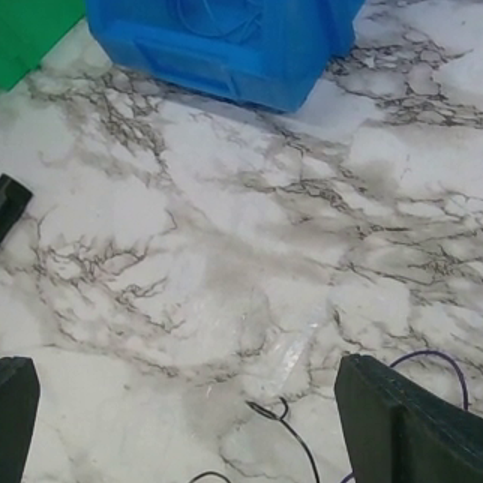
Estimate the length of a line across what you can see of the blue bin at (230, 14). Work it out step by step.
True size ~ 16.6 cm
Opposite edges: (89, 21), (351, 21)
Size in the image = 351 - 89 = 262 px
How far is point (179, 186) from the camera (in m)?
0.39
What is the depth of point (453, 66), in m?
0.34
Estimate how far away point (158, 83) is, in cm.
42.6
